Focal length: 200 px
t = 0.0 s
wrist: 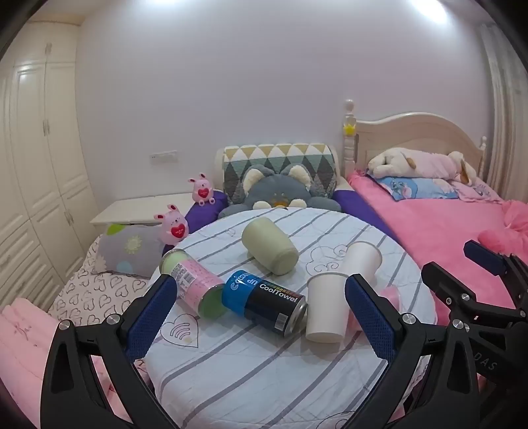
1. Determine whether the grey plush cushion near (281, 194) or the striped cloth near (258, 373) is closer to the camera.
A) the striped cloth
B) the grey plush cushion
A) the striped cloth
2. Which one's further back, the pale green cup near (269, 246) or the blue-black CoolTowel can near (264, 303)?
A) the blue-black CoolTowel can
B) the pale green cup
B) the pale green cup
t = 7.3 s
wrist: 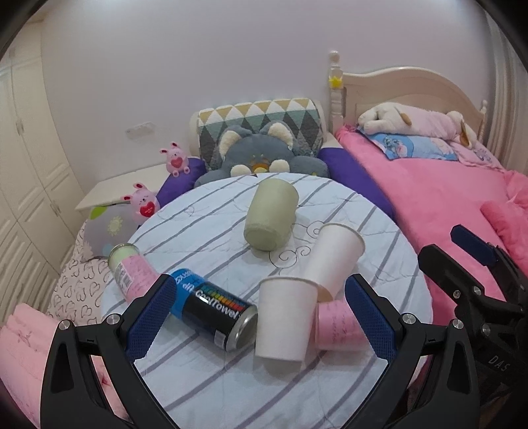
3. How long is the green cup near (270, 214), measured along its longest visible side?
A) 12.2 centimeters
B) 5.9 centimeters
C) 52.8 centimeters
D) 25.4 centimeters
A) 12.2 centimeters
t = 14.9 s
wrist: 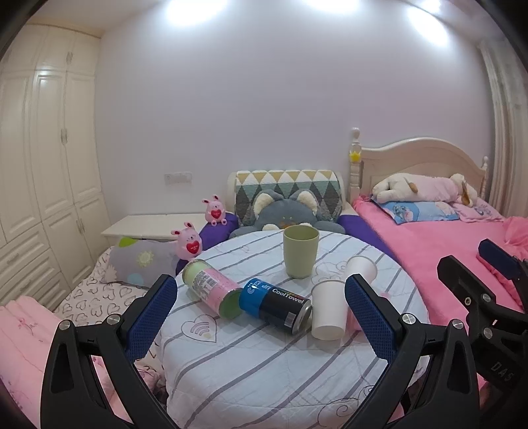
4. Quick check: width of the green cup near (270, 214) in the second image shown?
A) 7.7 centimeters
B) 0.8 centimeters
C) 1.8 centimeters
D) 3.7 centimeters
A) 7.7 centimeters
